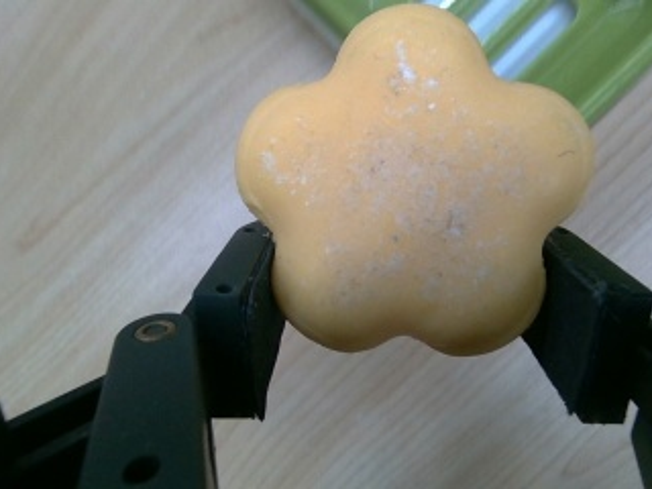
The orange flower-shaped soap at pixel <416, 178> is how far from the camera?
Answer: 7.5 centimetres
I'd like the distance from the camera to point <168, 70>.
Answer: 18.0 centimetres
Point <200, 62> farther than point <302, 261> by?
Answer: 9.7 centimetres
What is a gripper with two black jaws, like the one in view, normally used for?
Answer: It is normally used for grasping and holding objects so they can be moved.
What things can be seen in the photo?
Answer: A yellow-orange flower-shaped object, a black gripper, a green slotted item and a light wood-grain surface are in view.
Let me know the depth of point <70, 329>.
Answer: 19.5 centimetres
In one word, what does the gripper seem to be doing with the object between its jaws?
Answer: Holding
